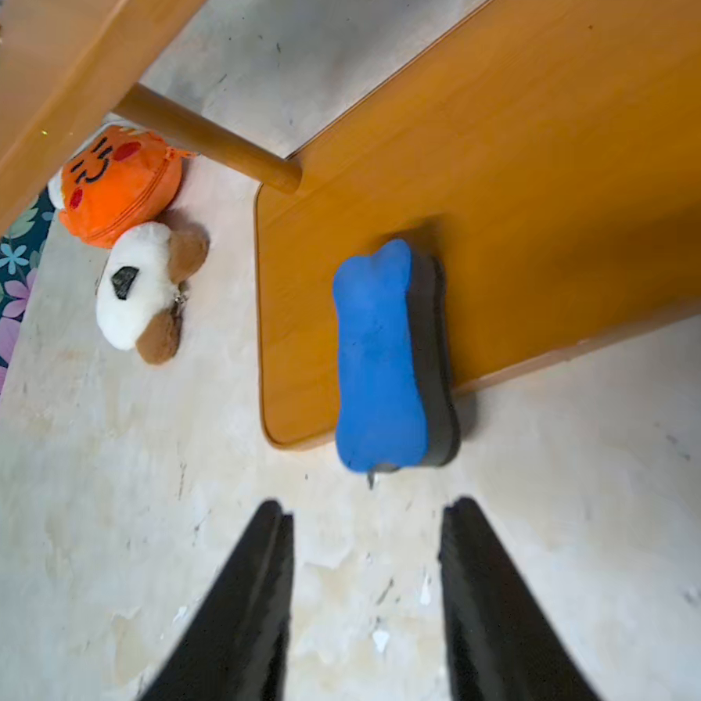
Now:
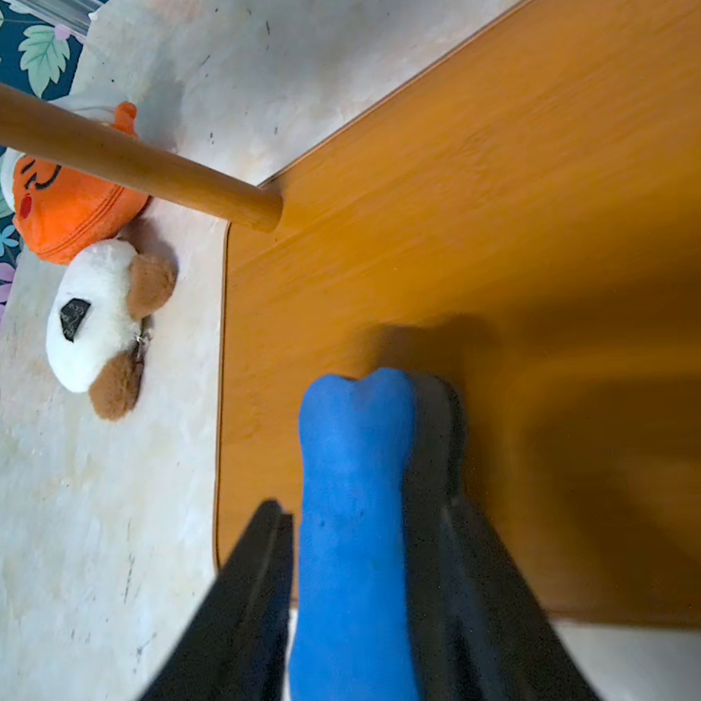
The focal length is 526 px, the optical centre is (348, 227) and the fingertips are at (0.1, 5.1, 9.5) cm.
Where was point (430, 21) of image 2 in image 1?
[408, 31]
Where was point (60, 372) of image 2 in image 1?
[111, 330]
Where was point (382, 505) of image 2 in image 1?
[394, 319]
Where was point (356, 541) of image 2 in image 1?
[378, 344]
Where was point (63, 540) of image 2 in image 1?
[111, 477]
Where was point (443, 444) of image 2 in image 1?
[431, 285]
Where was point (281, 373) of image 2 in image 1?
[309, 287]
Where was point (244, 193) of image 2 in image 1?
[276, 158]
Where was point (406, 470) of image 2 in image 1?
[409, 297]
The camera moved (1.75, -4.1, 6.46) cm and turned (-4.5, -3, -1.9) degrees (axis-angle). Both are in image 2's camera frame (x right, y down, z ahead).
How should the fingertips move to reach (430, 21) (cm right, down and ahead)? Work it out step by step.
Same point in image 1: (408, 31)
Lens distortion: small, but non-square pixels can throw off triangulation
Depth ≈ 18.8 cm
Right of the camera ≈ 2.9 cm
Down from the camera ≈ -6.9 cm
From the fingertips = (right, down, depth) - fingertips = (2.9, -6.9, 18.8) - (0.1, 5.1, 9.5) = (2.8, -12.0, 9.3) cm
Is that point where the fingertips would close? no
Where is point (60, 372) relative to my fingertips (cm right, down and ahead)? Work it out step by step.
Same point in image 1: (111, 330)
Lens distortion: small
Corrected for the turn = (111, 330) rotated by (4.5, 3, 1.9) degrees = (143, 279)
Shift in y = 279 - 372 = -93 px
Pixels from centre = 279 - 227 = 52 px
Depth = (focal length × move down - pixels from centre × move ahead) / shift = (526 × (-4.1) - 52 × 6.46) / (-93) = (-2156.6 - 335.92) / (-93) = -2492.52 / (-93) = 26.8 cm
Right of the camera ≈ -14.7 cm
Down from the camera ≈ 7.0 cm
From the fingertips = (right, down, depth) - fingertips = (-14.7, 7.0, 26.8) - (0.1, 5.1, 9.5) = (-14.8, 1.9, 17.3) cm
Is that point where the fingertips would close? no
